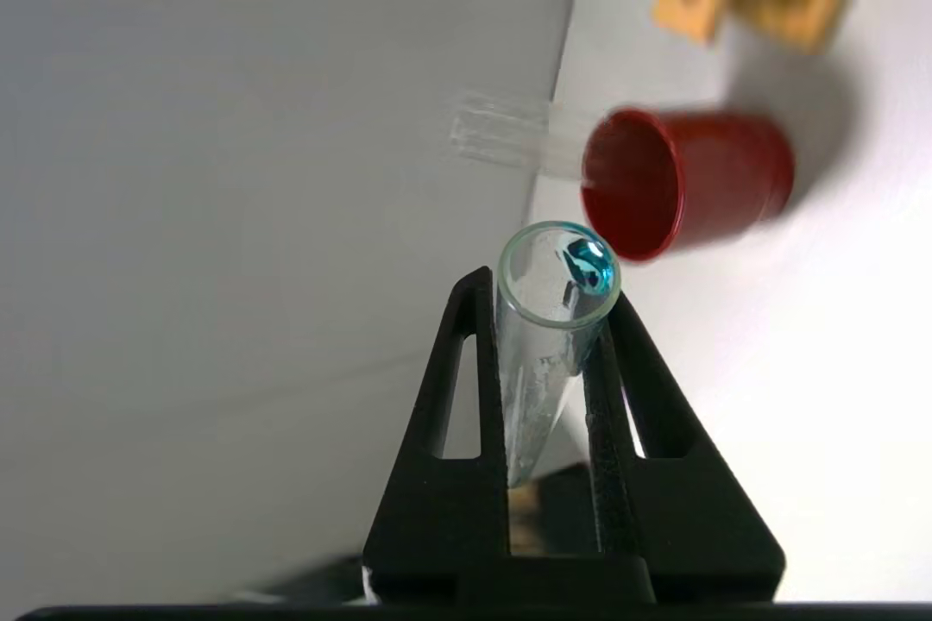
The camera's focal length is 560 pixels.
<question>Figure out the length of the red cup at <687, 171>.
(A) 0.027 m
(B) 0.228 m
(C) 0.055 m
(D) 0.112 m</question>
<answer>(D) 0.112 m</answer>
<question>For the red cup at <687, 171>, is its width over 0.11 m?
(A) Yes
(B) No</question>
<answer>(B) No</answer>
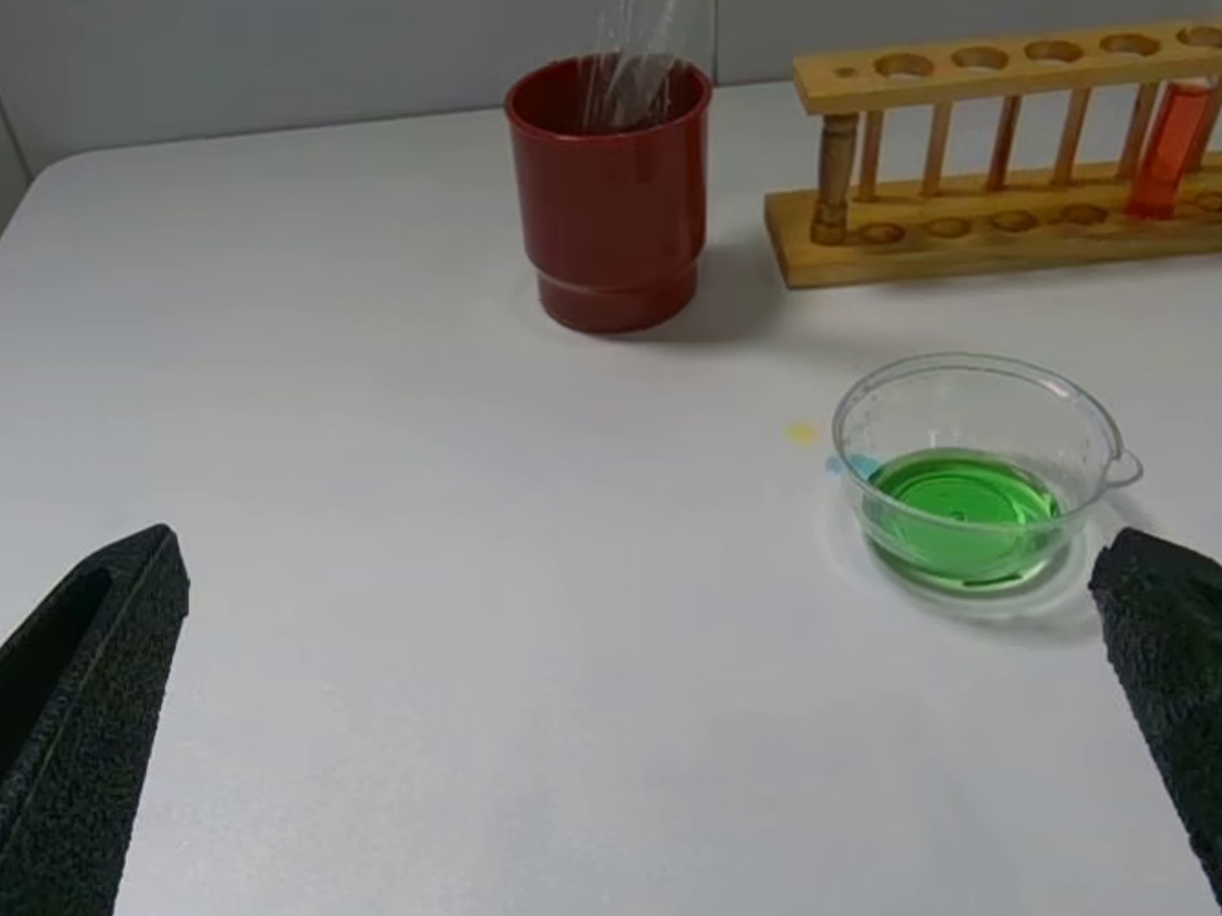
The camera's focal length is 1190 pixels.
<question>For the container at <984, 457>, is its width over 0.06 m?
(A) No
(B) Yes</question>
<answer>(B) Yes</answer>
